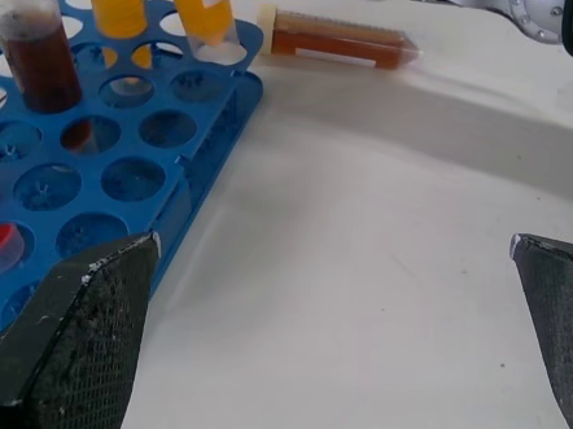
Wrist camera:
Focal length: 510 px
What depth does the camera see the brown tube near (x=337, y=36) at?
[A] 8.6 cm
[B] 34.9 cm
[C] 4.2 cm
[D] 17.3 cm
[B] 34.9 cm
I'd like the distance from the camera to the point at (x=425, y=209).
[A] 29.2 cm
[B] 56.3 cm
[A] 29.2 cm
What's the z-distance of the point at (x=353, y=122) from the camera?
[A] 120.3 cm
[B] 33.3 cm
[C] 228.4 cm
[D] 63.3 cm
[B] 33.3 cm
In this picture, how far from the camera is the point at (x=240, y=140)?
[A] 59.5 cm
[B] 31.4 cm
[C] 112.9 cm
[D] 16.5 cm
[B] 31.4 cm
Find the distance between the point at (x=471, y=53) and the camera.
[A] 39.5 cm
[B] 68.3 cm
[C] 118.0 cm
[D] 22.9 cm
[A] 39.5 cm
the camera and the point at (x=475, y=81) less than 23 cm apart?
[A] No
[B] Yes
[A] No
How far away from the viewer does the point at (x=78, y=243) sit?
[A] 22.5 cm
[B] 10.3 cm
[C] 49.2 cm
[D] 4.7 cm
[A] 22.5 cm
